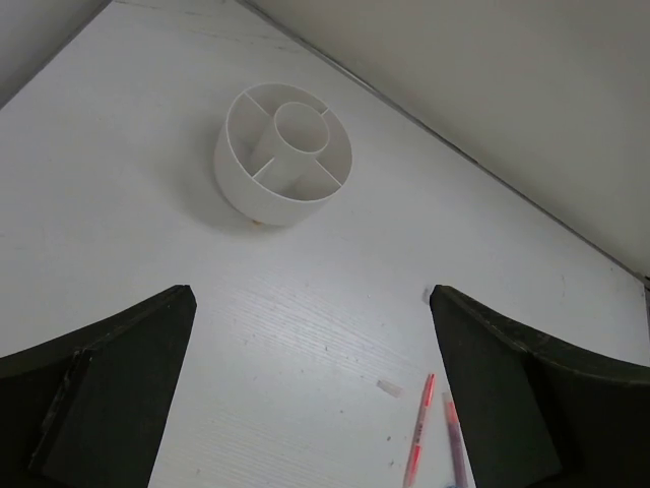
Along the gripper's pointing direction, how far is the fingertip plane from the pen at x=428, y=393? I need it in centimeters. Answer in a sentence. Answer: Moving straight along its axis, the tool tip reaches the level of the pen at x=428, y=393 after 9.8 cm.
What lateral correction lines the TCP up with the pen at x=428, y=393? I need it in centimeters. Answer in a sentence. Answer: To line the gripper up with the pen at x=428, y=393, it needs to move 13.7 cm right.
